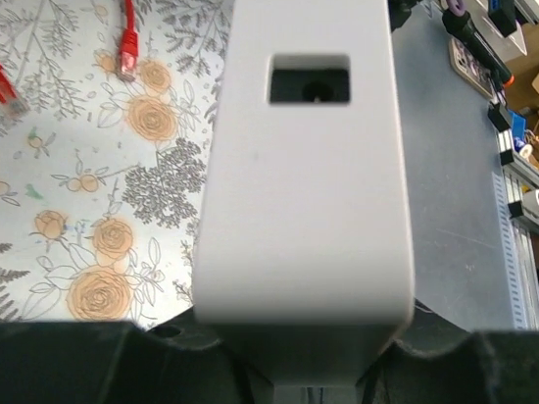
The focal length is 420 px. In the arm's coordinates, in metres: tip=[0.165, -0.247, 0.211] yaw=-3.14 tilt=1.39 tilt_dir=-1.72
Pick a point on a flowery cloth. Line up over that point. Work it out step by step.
Flowery cloth: pixel (51, 197)
Spot straight below the gripper: (126, 328)
Gap right in the picture ~ -0.066 m
Gap up in the picture ~ 0.076 m
Picture right, in the arm's axes = (cos(yaw), sin(yaw)) = (cos(-3.14), sin(-3.14)) = (-1.000, -0.002)
Picture up, in the arm's axes = (-sin(yaw), cos(yaw)) = (0.002, -1.000)
Move = gap right * picture right + gap up * picture up = -0.066 * (-1.000, -0.002) + 0.076 * (0.002, -1.000) = (0.066, -0.076) m
Target = tip + move = (0.165, -0.247) + (0.066, -0.076) = (0.231, -0.323) m
Distance to move = sqrt(0.066**2 + (-0.076)**2) = 0.101 m
Already lined up (within 0.02 m)? 0.101 >= 0.02, so no
